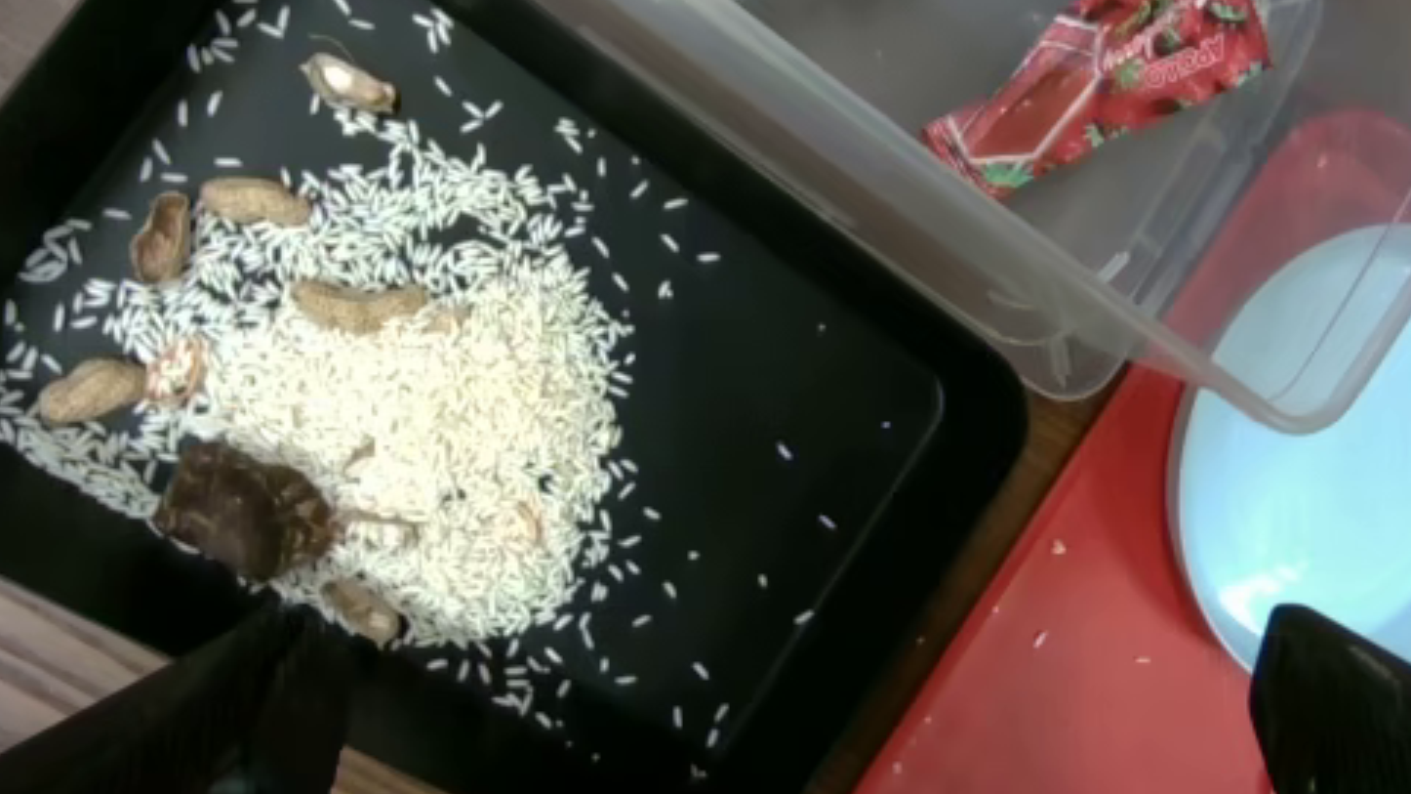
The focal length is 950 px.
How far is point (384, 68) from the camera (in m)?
0.27
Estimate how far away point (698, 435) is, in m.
0.30
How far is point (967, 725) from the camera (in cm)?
34.0
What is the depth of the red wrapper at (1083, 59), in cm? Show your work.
Actual size ≈ 4.3 cm
Endpoints: (1062, 16), (1120, 134)
Size in pixels = sqrt((1120 - 1062)^2 + (134 - 16)^2) = 131 px
Depth = focal length * actual size / size in pixels = 950 * 4.3 / 131 = 31.2 cm
